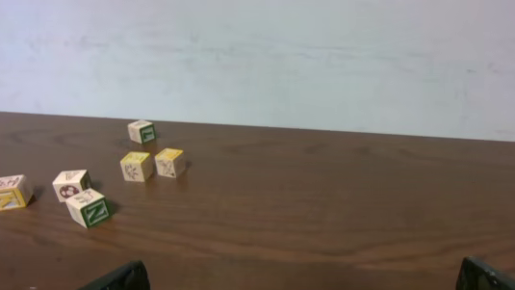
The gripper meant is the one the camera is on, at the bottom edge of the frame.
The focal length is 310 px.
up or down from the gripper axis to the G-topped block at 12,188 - down
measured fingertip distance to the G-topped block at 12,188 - 42.9 centimeters
